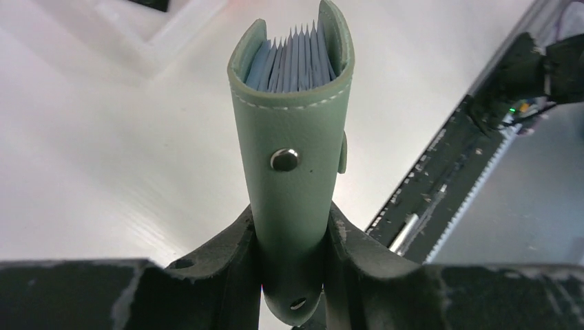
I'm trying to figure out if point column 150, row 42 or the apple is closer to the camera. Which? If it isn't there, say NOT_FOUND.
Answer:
NOT_FOUND
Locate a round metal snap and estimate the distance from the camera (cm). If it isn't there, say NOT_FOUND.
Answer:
column 284, row 159, 7.0 cm
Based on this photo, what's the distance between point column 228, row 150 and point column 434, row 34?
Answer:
35.7 cm
